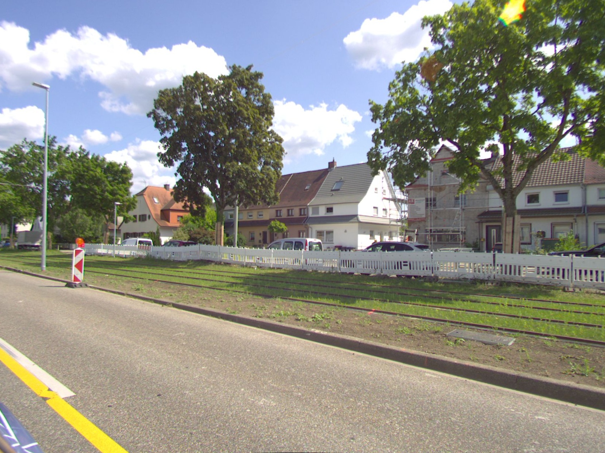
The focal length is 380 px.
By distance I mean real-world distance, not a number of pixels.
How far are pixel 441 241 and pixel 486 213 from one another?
7280mm

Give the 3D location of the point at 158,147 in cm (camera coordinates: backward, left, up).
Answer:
(-2509, 965, 516)

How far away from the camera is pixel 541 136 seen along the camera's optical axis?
50.6 ft

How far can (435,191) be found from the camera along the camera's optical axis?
109 feet

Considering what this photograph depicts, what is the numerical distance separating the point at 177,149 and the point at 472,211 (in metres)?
23.3

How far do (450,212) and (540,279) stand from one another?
2076cm

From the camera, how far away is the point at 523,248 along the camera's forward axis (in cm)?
1345

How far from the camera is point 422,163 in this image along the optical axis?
14587mm

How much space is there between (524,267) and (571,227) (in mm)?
18616

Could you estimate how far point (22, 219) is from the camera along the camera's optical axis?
178 feet

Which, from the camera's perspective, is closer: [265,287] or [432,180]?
[265,287]

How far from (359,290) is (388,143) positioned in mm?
7320

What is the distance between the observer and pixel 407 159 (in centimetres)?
1495

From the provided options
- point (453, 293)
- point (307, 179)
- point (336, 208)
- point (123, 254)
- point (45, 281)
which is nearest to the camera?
point (453, 293)

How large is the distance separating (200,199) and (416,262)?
17.8m

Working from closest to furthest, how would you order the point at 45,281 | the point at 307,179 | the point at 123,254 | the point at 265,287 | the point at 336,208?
1. the point at 265,287
2. the point at 45,281
3. the point at 123,254
4. the point at 336,208
5. the point at 307,179

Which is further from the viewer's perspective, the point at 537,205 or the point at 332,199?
the point at 332,199

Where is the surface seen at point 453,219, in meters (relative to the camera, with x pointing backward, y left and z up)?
(-32.08, -12.75, 0.62)

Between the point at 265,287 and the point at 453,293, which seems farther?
the point at 265,287

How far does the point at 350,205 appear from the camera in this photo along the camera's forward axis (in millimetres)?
38742

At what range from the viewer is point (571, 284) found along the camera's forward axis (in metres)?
11.7

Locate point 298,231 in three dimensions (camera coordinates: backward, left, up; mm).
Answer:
(-43259, 509, -504)

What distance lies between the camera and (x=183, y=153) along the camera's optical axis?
25504 millimetres
